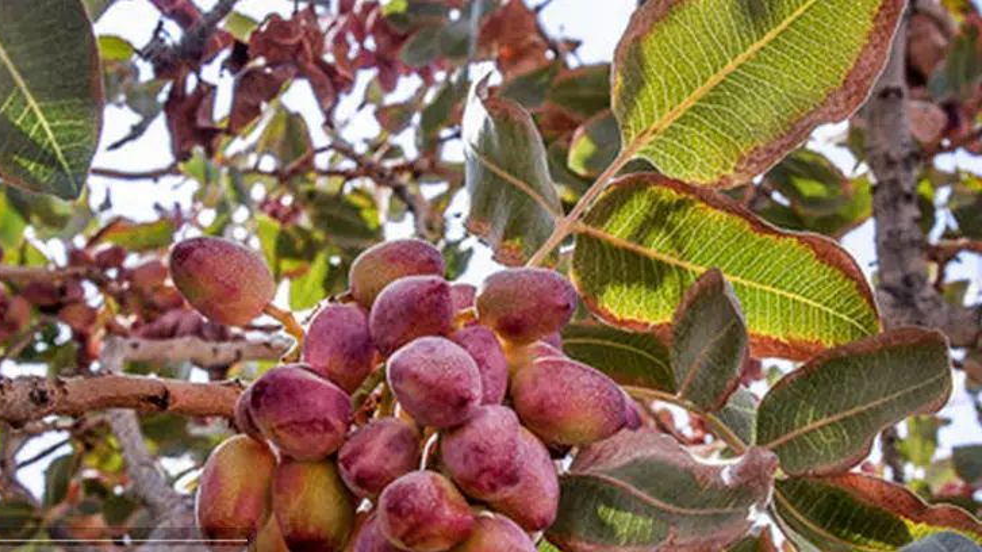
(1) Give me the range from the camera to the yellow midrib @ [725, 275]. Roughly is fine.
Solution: ~37 cm
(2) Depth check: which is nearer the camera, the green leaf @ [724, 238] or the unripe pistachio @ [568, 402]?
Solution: the unripe pistachio
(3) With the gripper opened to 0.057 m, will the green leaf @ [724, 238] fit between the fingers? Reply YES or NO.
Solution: YES
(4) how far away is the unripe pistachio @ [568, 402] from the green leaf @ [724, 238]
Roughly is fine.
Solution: ~8 cm
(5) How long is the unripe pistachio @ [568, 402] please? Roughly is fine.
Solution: ~2 cm
